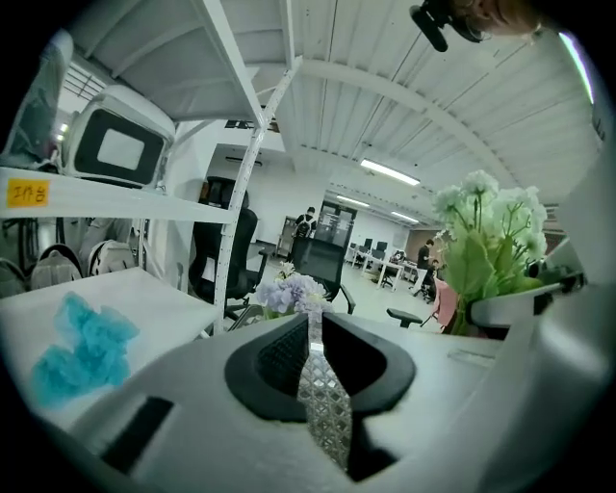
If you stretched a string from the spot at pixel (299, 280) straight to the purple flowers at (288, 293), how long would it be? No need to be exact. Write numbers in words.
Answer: Four centimetres.
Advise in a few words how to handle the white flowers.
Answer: Grip gently by the stems
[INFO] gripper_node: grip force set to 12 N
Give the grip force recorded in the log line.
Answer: 12 N
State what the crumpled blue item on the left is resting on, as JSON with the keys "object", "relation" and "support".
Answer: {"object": "crumpled blue item", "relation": "on", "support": "white surface"}
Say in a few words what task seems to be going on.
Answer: Possibly arranging artificial flowers
